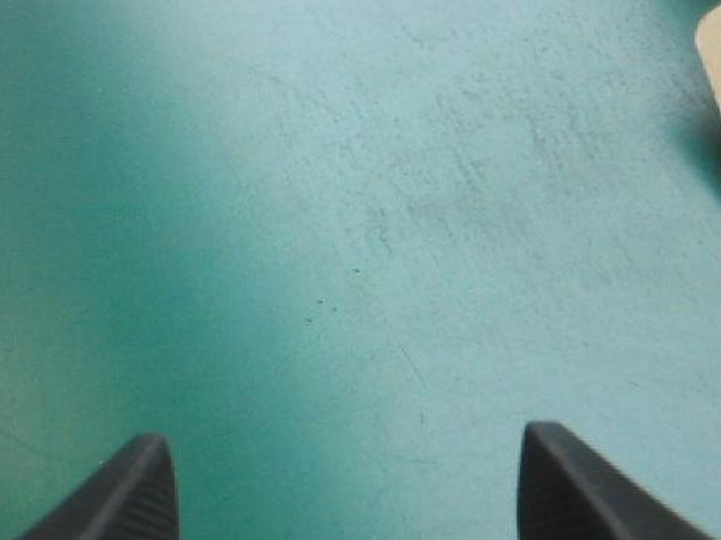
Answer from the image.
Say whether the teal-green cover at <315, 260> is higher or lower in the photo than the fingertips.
higher
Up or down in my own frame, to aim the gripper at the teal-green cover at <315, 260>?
down
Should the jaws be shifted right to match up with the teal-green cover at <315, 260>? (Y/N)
N
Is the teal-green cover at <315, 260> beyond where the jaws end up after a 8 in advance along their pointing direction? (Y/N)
Y
